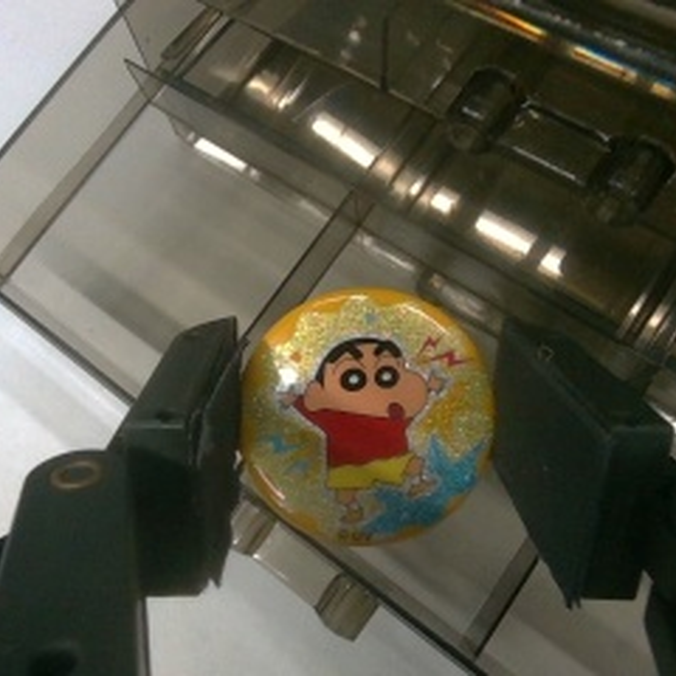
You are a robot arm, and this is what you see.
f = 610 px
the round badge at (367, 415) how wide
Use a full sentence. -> Measured across, the round badge at (367, 415) comes to 3.6 centimeters.
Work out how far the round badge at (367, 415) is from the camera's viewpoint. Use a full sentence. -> The z-distance from the camera to the round badge at (367, 415) is 8.5 centimeters.
